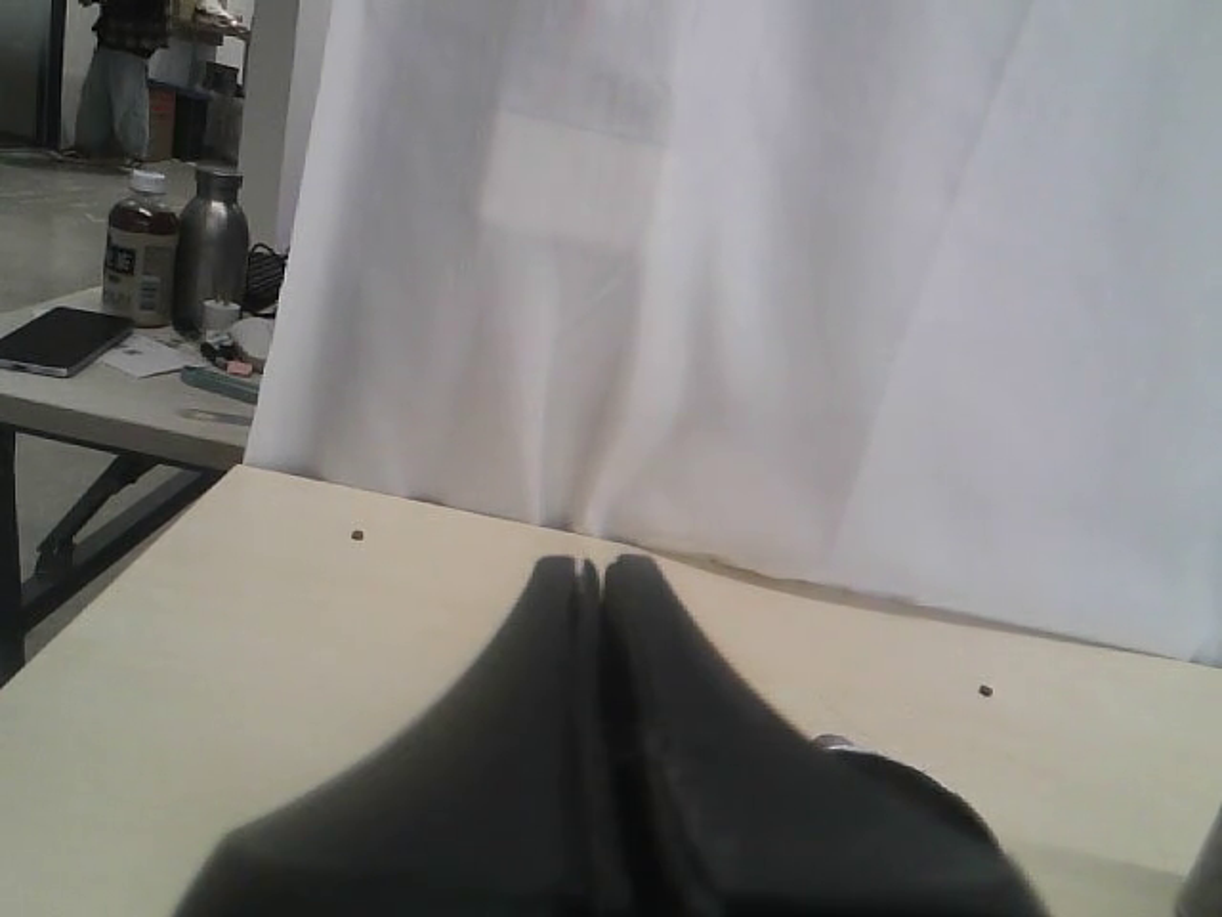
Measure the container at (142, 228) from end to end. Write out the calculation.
Real size ≈ 16.4 cm
Edges: (134, 321), (148, 171)
Size in the image = √((148 − 134)² + (321 − 171)²) = 151 px
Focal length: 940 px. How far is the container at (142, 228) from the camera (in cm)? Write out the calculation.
Distance = focal length × real size / size in the image = 940 × 16.4 / 151 = 102.1 cm
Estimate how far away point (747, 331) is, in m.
0.684
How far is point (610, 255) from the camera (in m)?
0.661
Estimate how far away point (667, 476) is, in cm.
72.0
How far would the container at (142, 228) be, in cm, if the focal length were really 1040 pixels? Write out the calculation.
Distance = focal length × real size / size in the image = 1040 × 16.4 / 151 = 113.0 cm
